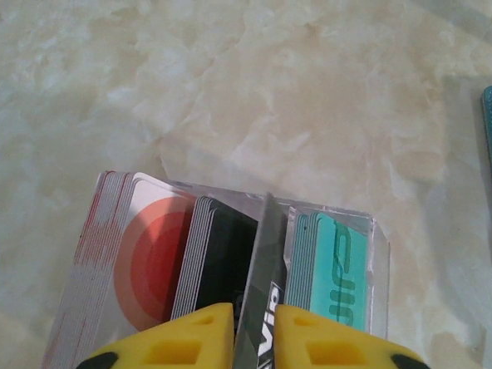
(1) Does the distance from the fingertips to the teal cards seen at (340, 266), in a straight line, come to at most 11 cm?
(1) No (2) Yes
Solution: 2
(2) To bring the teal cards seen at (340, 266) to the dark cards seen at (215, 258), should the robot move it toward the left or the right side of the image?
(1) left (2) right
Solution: 1
